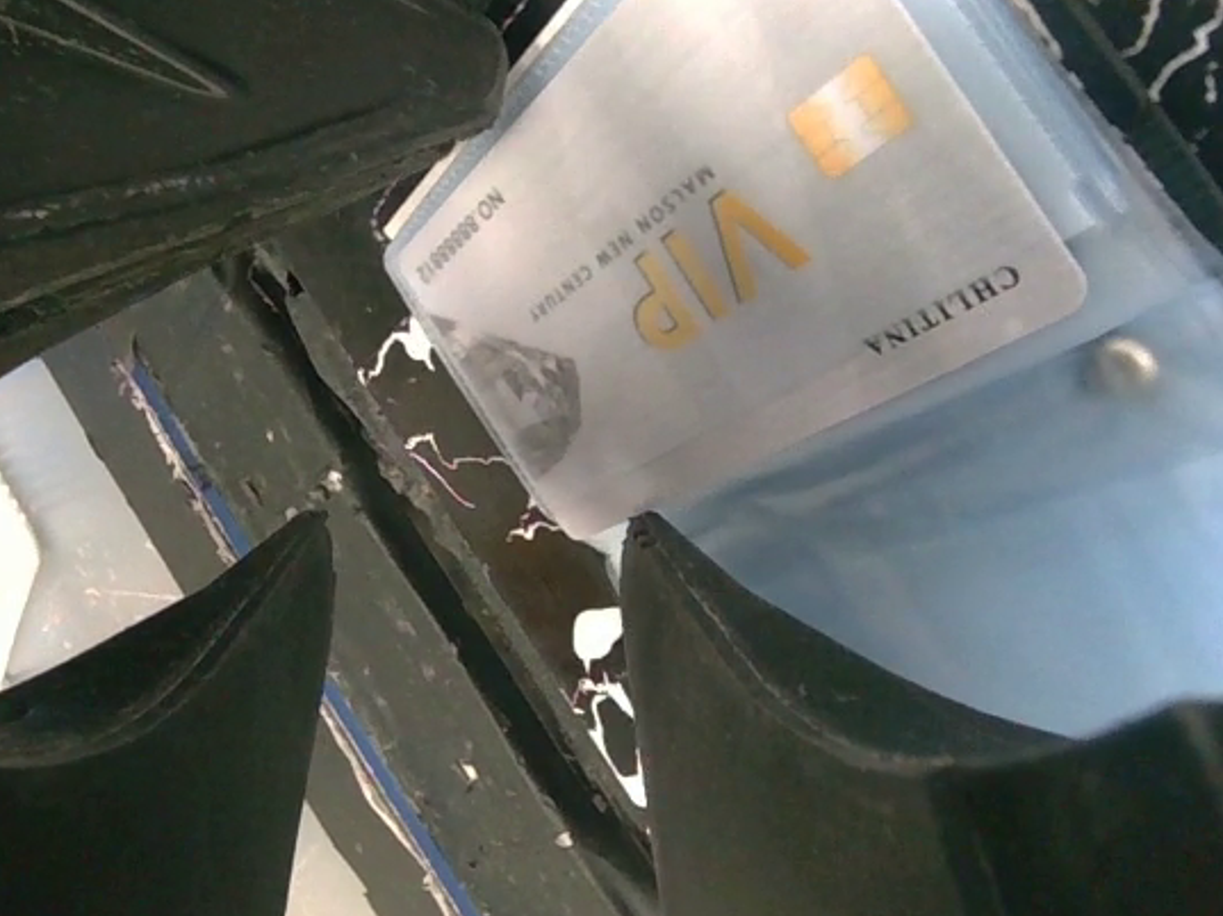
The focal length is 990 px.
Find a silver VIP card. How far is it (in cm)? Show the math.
Position in the image: (736, 240)
Endpoints: (568, 7), (832, 425)
Apparent size = √((832 - 568)² + (425 - 7)²) = 494 px
Real size ≈ 6.1 cm
Distance = focal length · real size / apparent size = 990 · 6.1 / 494 = 12.2 cm
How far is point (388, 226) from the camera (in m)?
0.16
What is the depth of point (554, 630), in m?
0.19
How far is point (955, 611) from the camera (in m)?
0.12
